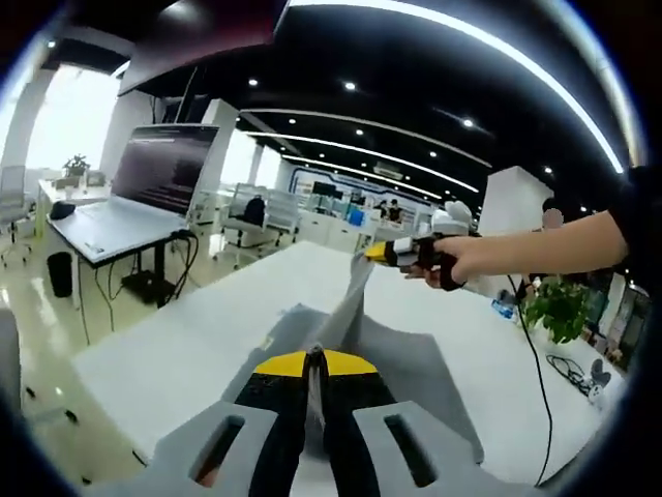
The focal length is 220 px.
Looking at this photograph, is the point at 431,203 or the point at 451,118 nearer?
the point at 451,118

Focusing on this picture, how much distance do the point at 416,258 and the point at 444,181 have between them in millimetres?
5722

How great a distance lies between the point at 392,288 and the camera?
804mm

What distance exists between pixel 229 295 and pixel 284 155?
17.968 feet

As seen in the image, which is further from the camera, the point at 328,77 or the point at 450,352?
the point at 328,77

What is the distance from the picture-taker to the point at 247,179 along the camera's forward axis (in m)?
5.043

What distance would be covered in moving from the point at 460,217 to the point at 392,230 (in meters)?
2.706

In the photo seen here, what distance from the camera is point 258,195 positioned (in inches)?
110.12

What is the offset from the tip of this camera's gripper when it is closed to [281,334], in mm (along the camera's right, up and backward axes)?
(-70, -96, -242)

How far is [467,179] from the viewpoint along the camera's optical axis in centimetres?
450.1

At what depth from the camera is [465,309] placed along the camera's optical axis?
77.0 cm

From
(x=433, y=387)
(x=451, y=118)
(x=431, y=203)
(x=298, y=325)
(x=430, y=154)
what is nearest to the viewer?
(x=433, y=387)

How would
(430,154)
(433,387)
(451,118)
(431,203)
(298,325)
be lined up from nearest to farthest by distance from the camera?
(433,387) < (298,325) < (451,118) < (430,154) < (431,203)

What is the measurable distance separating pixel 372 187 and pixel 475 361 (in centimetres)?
522.3

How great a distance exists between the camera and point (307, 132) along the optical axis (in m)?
4.854

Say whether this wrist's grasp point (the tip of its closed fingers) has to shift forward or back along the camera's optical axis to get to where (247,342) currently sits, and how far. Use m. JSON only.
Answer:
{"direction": "forward", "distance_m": 0.196}

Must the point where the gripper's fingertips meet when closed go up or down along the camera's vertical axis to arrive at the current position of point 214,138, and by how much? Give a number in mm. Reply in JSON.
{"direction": "up", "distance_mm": 307}

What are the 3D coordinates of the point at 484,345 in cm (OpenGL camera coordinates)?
(47.7, -27.4, -47.2)

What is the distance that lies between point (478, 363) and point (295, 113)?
4819 mm

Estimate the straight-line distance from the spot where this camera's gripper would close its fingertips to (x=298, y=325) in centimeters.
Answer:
30.3

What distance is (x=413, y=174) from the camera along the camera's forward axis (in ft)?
16.281

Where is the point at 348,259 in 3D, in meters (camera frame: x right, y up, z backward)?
(0.124, -0.035, -1.084)

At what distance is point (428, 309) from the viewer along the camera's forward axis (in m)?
0.679

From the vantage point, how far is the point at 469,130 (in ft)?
8.522

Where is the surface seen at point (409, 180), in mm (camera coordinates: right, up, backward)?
(2174, 1807, -5033)

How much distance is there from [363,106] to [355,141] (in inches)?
67.03

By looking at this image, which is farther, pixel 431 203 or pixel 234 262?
pixel 431 203
